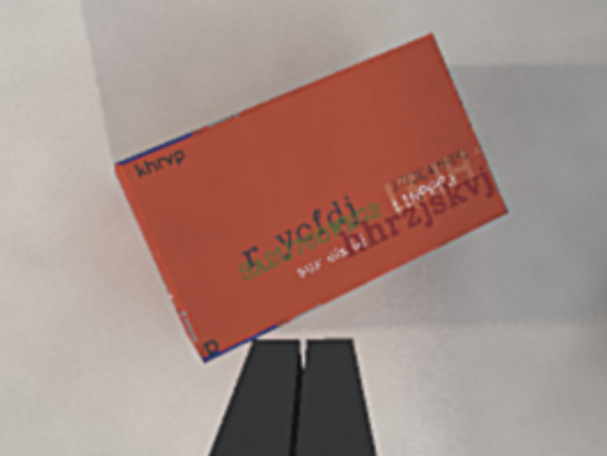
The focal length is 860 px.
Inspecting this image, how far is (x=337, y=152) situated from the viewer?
15.2cm

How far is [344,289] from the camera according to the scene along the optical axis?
0.500 ft

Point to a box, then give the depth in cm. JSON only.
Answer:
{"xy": [310, 195], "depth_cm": 15.1}

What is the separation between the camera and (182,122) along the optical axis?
185 mm

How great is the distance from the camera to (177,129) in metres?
0.185
